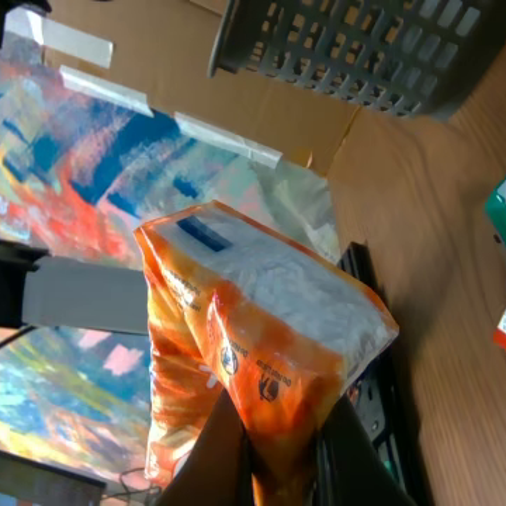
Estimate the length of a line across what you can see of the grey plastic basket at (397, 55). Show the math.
True size ~ 29.7 cm
Edges: (211, 58), (492, 58)
Size in the image = 492 - 211 = 281 px
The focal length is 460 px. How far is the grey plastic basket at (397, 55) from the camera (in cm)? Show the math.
Distance = focal length * true size / size in the image = 460 * 29.7 / 281 = 48.6 cm
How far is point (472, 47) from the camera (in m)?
0.473
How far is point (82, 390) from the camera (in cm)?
145.1
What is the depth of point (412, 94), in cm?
51.0
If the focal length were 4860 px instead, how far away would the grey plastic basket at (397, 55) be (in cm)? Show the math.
Distance = focal length * true size / size in the image = 4860 * 29.7 / 281 = 513.7 cm
